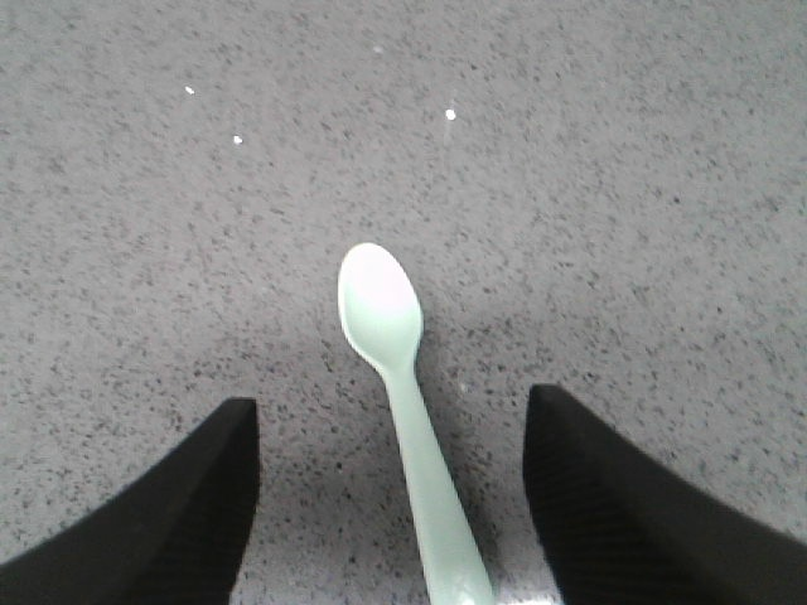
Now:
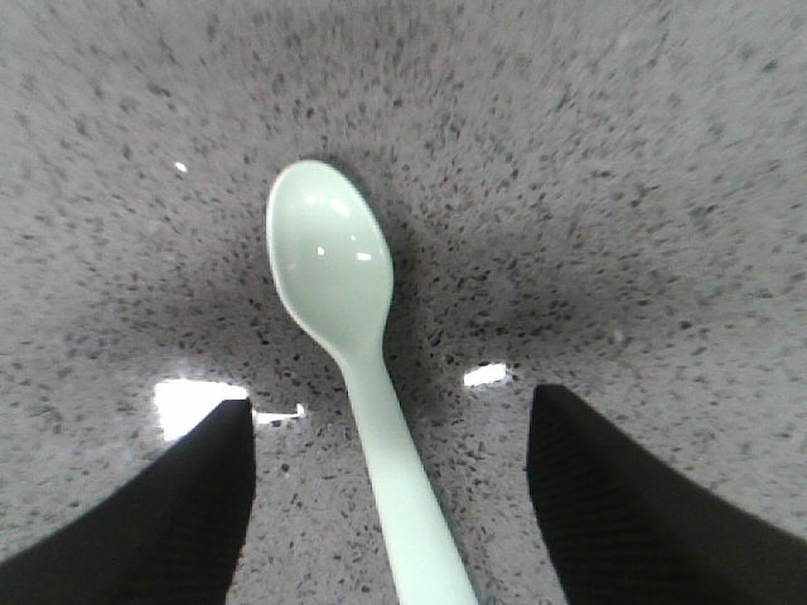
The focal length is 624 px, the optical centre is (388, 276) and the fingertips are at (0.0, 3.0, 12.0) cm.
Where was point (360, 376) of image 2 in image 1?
[398, 386]
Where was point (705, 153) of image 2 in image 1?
[638, 252]
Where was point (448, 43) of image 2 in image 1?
[459, 186]
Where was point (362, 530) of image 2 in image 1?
[396, 521]
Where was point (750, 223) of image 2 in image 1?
[678, 298]
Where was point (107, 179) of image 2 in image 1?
[238, 262]
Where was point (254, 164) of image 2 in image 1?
[332, 254]
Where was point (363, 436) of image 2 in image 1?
[399, 434]
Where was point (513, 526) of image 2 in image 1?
[519, 525]
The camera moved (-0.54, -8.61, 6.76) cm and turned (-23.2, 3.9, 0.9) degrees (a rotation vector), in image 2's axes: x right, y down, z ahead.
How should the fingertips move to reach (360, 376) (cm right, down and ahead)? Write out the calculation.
In image 1: (398, 386)
Lens distortion: small
Without the rotation = (398, 386) rotated by (23.2, -3.9, -0.9) degrees = (354, 130)
Parallax in y = 130 − 376 = -246 px
Pixels from centre = 130 − 276 = -146 px
Depth = (focal length × move down − pixels from centre × move ahead) / parallax = (624 × (-8.61) − (-146) × 6.76) / (-246) = (-5372.64 − (-986.96)) / (-246) = -4385.68 / (-246) = 17.8 cm
Right of the camera = (x − centre x) × depth / focal length = (360 − 388) × 17.8 / 624 = -0.8 cm
Down from the camera = (y − centre y) × depth / focal length = (376 − 276) × 17.8 / 624 = 2.9 cm
From the fingertips = (right, down, depth) − fingertips = (-0.8, 2.9, 17.8) − (0.0, 3.0, 12.0) = (-0.8, -0.1, 5.8) cm
If I closed now, would that point be between the fingertips? no
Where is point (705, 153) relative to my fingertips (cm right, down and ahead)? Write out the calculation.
In image 1: (638, 252)
Lens distortion: small
Without the rotation = (638, 252) rotated by (23.2, -3.9, -0.9) degrees = (610, -20)
Parallax in y = -20 − 153 = -173 px
Pixels from centre = -20 − 276 = -296 px
Depth = (focal length × move down − pixels from centre × move ahead) / parallax = (624 × (-8.61) − (-296) × 6.76) / (-173) = (-5372.64 − (-2000.96)) / (-173) = -3371.68 / (-173) = 19.5 cm
Right of the camera = (x − centre x) × depth / focal length = (705 − 388) × 19.5 / 624 = 9.9 cm
Down from the camera = (y − centre y) × depth / focal length = (153 − 276) × 19.5 / 624 = -3.8 cm
From the fingertips = (right, down, depth) − fingertips = (9.9, -3.8, 19.5) − (0.0, 3.0, 12.0) = (9.9, -6.8, 7.5) cm
If I closed now, would that point be between the fingertips? no
